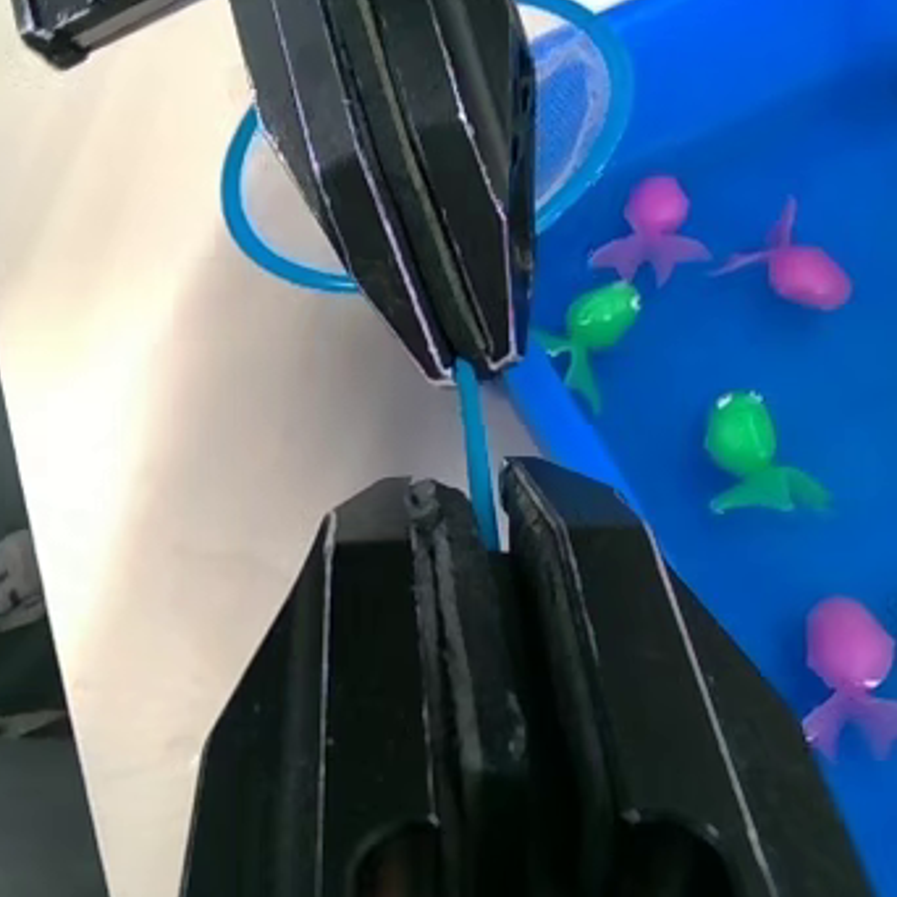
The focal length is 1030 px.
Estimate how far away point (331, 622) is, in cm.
6.8
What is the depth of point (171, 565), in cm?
32.3
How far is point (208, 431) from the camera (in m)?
0.347
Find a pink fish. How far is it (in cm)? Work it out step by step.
Location: (853, 651)
Edge pixels: (806, 619), (888, 751)
Apparent span = sqrt((888 - 806)**2 + (751 - 619)**2) = 155 px
Physical span ~ 3.3 cm
Depth = focal length * physical span / apparent span = 1030 * 3.3 / 155 = 21.9 cm
